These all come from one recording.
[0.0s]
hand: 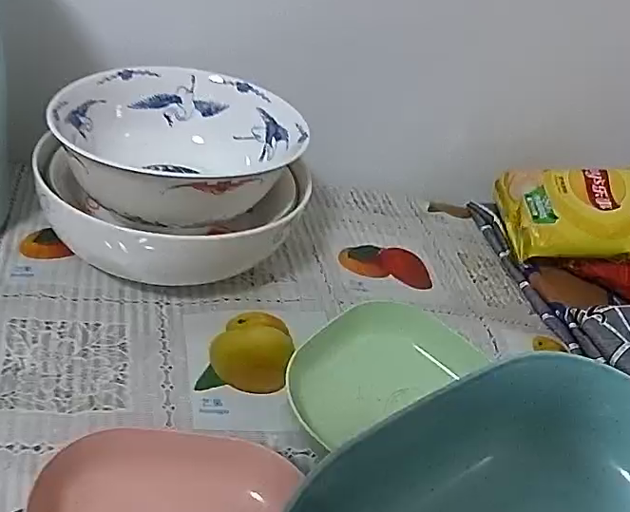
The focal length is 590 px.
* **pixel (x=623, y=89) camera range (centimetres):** 59.2
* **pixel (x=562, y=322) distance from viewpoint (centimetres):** 48.0
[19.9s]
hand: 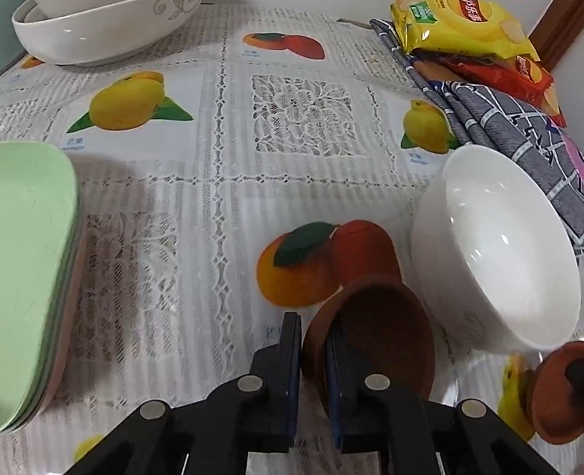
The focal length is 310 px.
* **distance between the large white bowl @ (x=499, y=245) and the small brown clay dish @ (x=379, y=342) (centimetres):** 11.7
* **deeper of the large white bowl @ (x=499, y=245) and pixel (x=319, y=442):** large white bowl @ (x=499, y=245)
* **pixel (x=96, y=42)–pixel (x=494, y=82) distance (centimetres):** 43.2
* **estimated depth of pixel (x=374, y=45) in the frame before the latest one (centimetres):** 50.1
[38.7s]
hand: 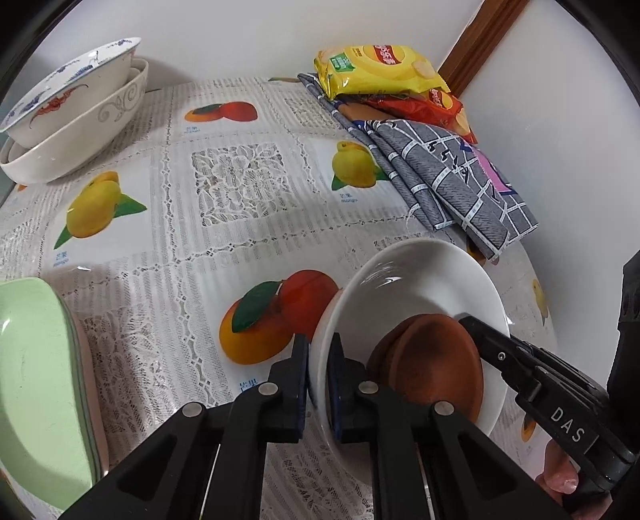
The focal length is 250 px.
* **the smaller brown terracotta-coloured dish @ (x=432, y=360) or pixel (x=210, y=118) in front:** smaller brown terracotta-coloured dish @ (x=432, y=360)
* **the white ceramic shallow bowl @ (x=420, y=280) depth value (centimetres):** 12.8
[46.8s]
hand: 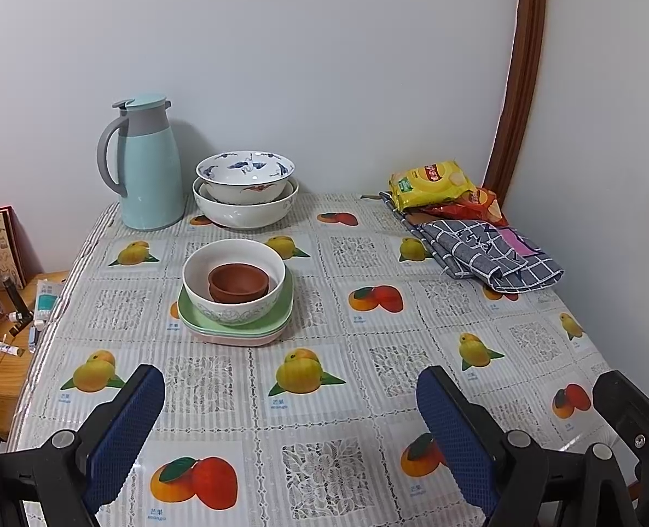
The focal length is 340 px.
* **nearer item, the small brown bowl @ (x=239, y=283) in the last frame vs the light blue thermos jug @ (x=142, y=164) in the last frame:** small brown bowl
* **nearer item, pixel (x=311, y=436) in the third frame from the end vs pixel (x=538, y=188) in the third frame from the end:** pixel (x=311, y=436) in the third frame from the end
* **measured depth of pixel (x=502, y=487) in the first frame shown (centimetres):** 13.8
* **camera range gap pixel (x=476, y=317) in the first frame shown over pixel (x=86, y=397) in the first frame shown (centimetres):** 16.4
